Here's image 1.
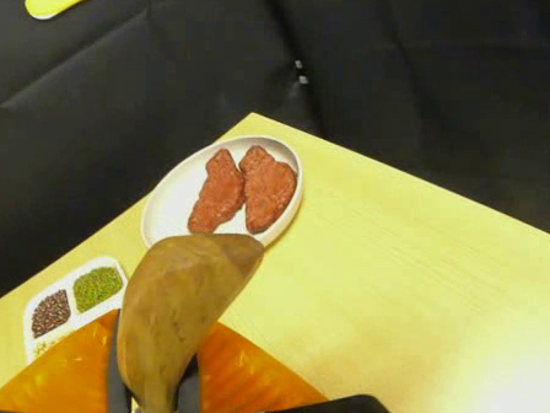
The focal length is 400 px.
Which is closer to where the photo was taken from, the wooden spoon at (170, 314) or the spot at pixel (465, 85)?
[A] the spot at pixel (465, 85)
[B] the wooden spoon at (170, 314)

B

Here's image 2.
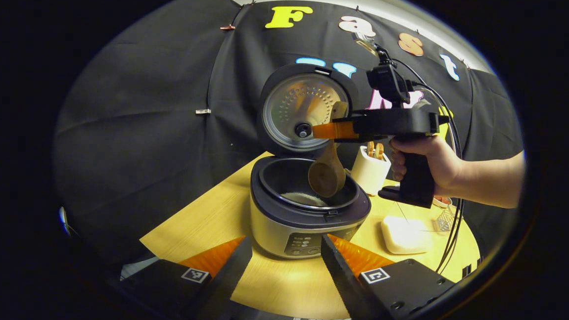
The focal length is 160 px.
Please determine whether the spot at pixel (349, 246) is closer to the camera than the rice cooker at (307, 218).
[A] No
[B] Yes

B

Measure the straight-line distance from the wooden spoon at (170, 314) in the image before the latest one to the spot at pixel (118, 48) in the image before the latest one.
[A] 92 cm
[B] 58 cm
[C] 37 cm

B

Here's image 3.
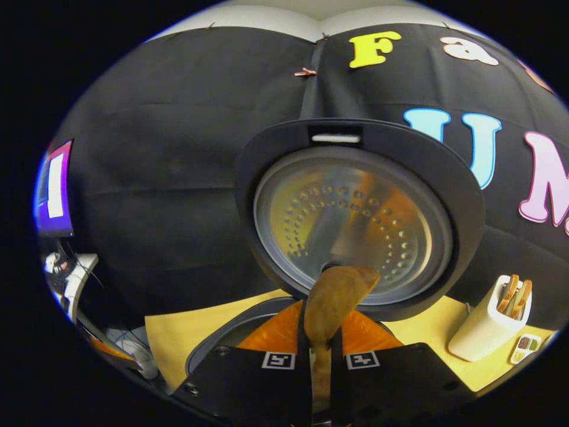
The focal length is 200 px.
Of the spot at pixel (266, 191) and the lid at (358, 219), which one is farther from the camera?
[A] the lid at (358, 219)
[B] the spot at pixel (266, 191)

B

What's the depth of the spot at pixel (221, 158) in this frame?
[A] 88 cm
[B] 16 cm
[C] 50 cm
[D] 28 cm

A

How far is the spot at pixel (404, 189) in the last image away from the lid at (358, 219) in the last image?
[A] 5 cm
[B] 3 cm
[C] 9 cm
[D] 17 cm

A

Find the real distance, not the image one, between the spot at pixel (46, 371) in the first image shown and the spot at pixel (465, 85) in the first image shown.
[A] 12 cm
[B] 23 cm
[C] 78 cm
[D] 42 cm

C

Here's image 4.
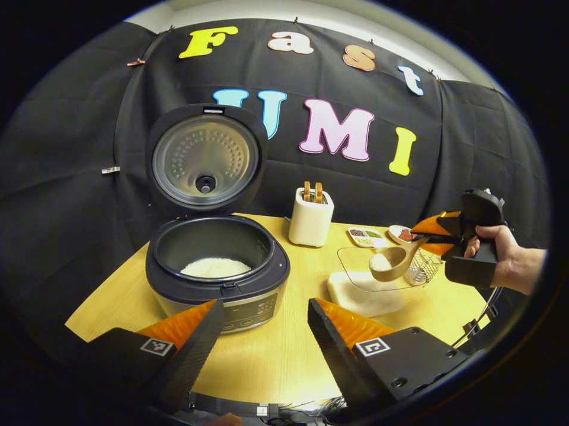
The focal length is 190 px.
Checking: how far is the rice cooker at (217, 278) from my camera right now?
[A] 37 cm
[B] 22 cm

B

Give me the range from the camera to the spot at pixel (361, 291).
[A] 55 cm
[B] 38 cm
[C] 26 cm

B

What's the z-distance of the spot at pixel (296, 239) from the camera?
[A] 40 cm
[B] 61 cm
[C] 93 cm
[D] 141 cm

B

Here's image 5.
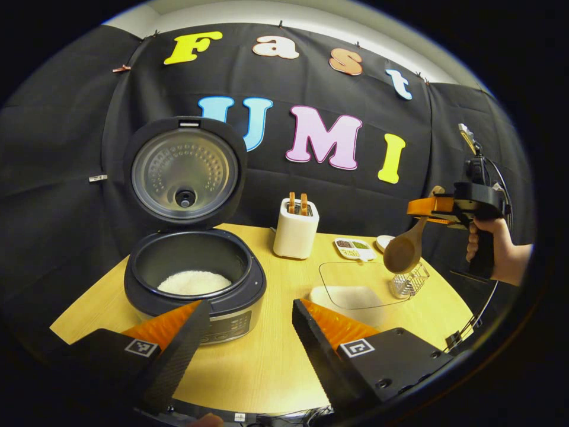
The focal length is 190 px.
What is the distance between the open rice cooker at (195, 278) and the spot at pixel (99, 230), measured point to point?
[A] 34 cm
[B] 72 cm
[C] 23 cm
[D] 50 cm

B

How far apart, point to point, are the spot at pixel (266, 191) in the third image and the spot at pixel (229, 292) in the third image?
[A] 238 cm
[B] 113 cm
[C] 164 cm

B

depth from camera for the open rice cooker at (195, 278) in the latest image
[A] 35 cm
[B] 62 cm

A

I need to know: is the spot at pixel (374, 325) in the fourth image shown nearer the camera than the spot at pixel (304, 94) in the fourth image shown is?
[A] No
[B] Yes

B

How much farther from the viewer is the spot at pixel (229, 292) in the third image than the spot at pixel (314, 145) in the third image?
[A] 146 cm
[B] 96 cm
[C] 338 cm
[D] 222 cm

B

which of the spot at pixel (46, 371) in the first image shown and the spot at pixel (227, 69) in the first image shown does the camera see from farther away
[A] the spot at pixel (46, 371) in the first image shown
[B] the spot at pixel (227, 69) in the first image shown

B

